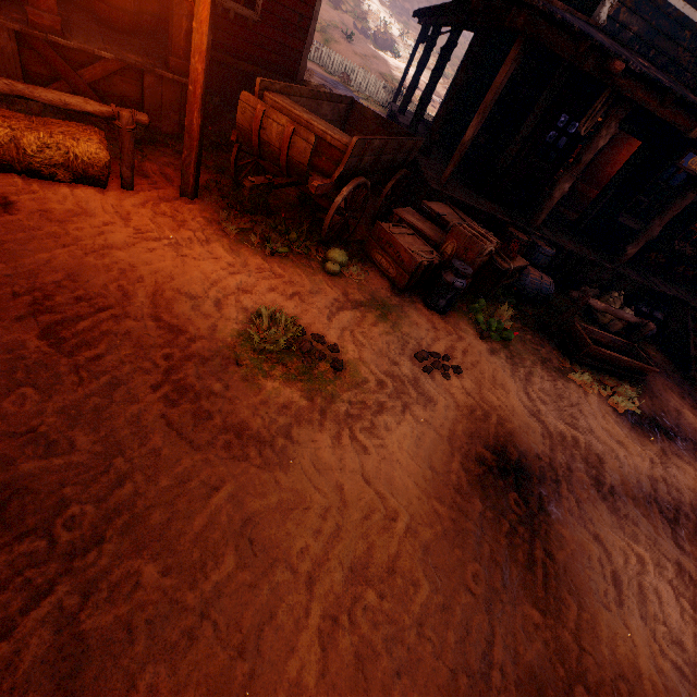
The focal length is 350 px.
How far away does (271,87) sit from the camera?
4.79 meters

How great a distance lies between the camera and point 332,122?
638cm

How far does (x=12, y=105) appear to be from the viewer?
4.74 meters

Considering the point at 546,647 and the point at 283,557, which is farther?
the point at 546,647

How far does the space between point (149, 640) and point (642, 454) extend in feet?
19.7

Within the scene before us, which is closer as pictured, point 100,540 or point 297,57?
point 100,540

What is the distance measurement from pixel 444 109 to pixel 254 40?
15.1ft

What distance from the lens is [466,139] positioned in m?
6.43

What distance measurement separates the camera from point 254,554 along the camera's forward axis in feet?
7.48

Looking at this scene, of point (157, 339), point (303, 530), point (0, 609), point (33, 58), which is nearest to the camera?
point (0, 609)

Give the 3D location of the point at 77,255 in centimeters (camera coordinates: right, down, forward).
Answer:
(-271, -93, 349)

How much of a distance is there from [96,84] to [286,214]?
3.43 meters

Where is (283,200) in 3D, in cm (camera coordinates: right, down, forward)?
(-115, -261, 617)

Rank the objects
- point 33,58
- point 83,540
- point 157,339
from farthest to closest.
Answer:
point 33,58 > point 157,339 > point 83,540

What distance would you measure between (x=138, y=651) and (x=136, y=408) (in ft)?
4.86

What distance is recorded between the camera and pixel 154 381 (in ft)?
9.34

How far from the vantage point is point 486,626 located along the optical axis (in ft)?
8.25

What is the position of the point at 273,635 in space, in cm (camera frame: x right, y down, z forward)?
(-44, 167, 203)

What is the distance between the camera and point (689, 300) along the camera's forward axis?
877 cm

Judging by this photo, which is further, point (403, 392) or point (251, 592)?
point (403, 392)

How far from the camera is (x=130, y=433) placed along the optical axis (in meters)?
2.51

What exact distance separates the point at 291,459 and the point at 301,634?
112cm

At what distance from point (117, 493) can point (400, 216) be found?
5479 millimetres
